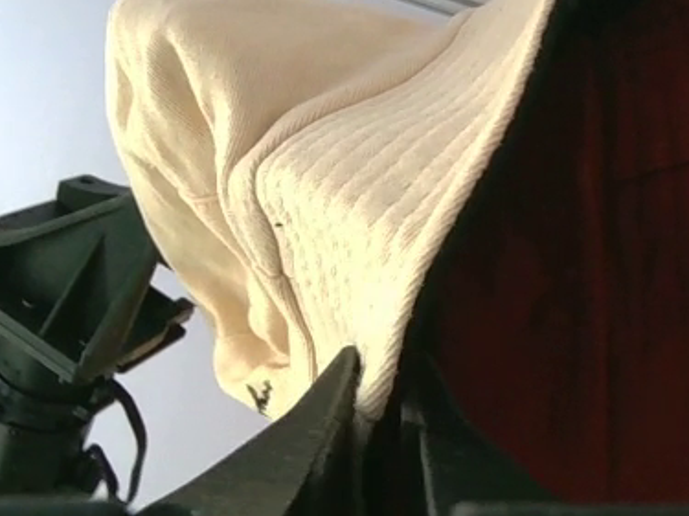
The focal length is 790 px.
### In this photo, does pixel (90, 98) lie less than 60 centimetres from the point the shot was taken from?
No

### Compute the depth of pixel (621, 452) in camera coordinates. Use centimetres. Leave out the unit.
14.2

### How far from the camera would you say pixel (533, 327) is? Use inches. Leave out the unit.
5.9

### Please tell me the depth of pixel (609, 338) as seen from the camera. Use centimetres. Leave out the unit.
14.6

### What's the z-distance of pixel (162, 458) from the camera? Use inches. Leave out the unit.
38.3

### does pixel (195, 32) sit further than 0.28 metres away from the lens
No

